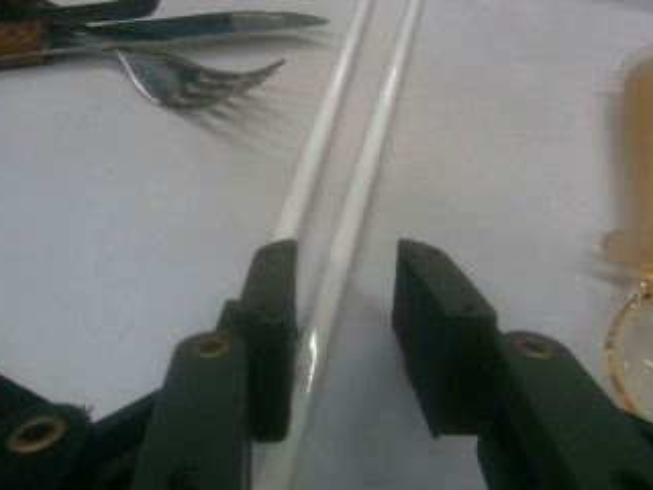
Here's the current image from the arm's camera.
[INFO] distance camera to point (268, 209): 13.2 cm
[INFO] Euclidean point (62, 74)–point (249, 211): 10.0 cm
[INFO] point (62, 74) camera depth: 16.3 cm
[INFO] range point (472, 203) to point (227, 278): 7.5 cm
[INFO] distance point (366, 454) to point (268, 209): 7.1 cm
